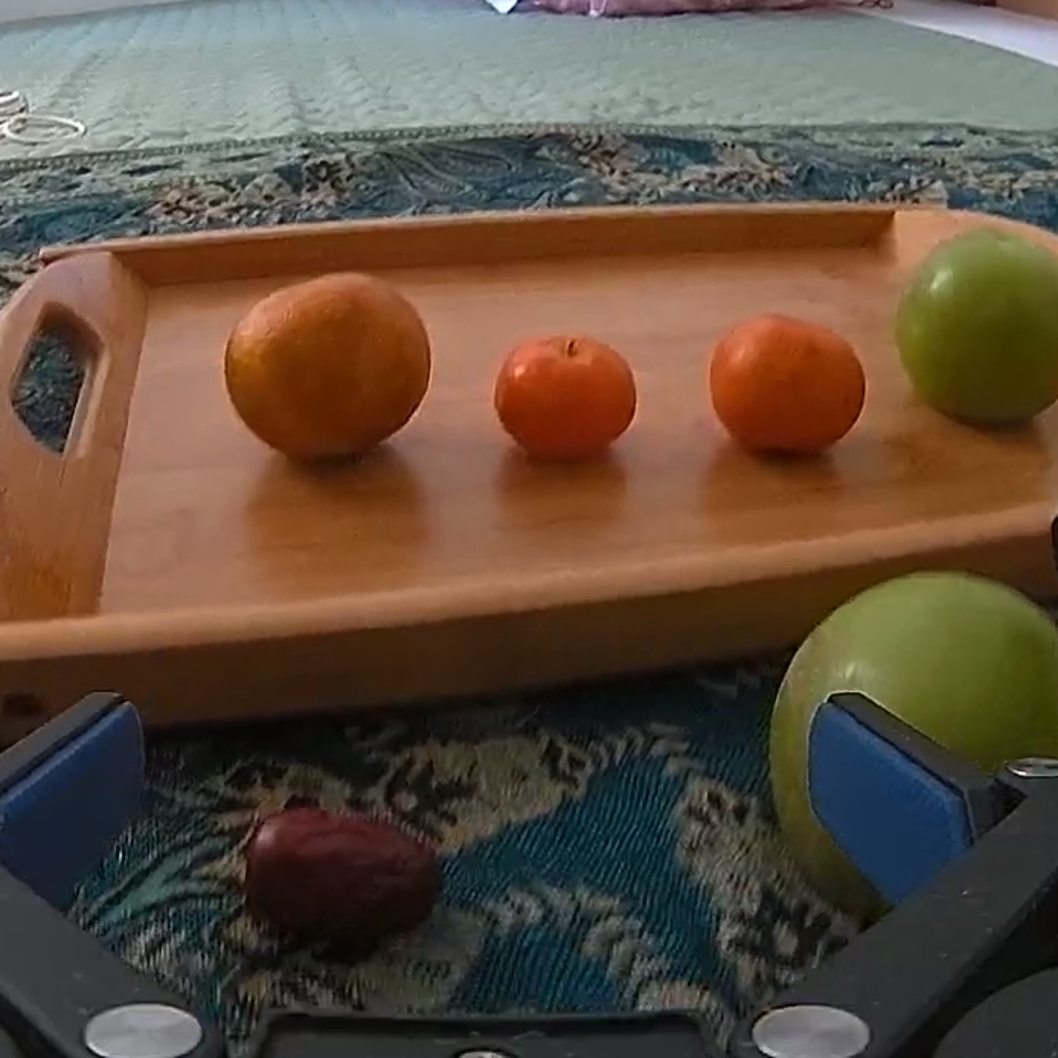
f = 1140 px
If y increases upward from the bottom of the image, is the y of the small orange at x=561, y=394 minus the y of the green apple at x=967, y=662 positive or negative?
positive
If the gripper traveled in a straight line from the camera to each object, which trip would be shorter, the green apple or the small orange at x=561, y=394?
the green apple
Drawing a vertical divider line midway between the small orange at x=561, y=394 and the green apple, which side of it is the small orange at x=561, y=394 on, right or left?
left
Sweeping your gaze down the frame from its upper edge, which would you notice first, the green apple or the small orange at x=561, y=394?
the small orange
When the green apple is spotted after the small orange at x=561, y=394 during a straight side-to-side glance across the photo, toward which side, left or right, is the glance moving?
right
If this photo were converted to a disparity image with closer points shown lighter, which would be darker, the green apple or the small orange at x=561, y=394?
the small orange
